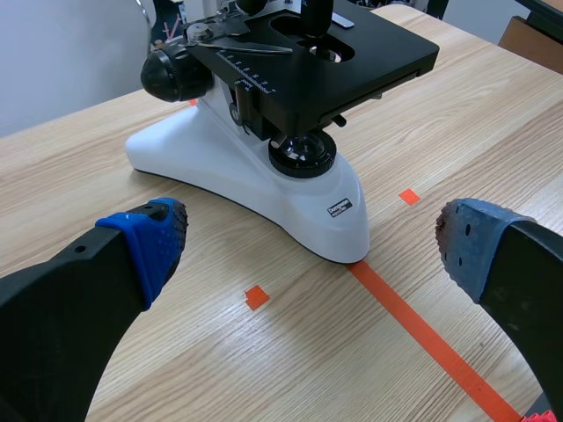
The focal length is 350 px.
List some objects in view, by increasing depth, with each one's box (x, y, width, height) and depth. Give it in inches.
- white and black microscope: [126, 0, 313, 264]; 8.6 in
- orange tape strip: [347, 261, 175, 161]; 10.7 in
- orange tape strip: [245, 286, 24, 24]; 12.9 in
- orange tape square: [399, 189, 21, 17]; 16.1 in
- brown cardboard box: [499, 17, 64, 57]; 35.1 in

